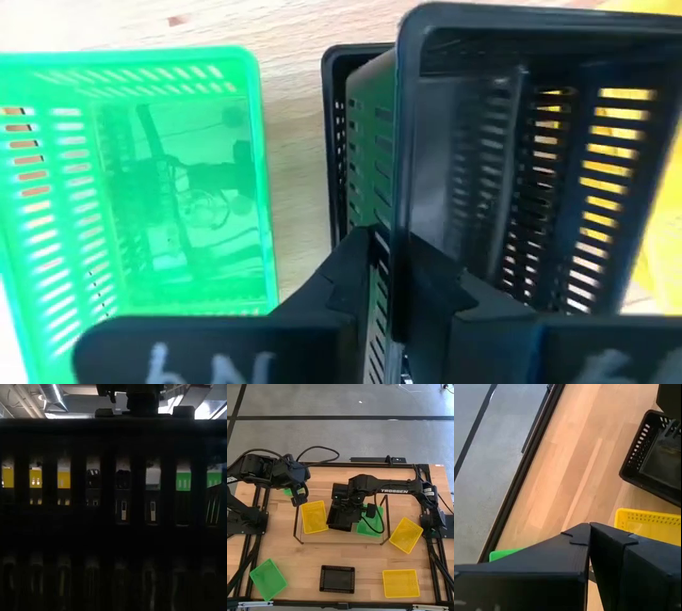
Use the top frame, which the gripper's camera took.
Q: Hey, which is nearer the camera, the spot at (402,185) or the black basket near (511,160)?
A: The spot at (402,185).
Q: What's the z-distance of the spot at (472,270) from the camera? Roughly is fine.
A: 7 in.
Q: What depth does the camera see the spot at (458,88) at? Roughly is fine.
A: 6 in.
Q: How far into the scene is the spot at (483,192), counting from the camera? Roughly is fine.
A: 6 in.
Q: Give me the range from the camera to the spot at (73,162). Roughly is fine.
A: 7 in.
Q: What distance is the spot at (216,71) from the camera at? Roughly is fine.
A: 6 in.
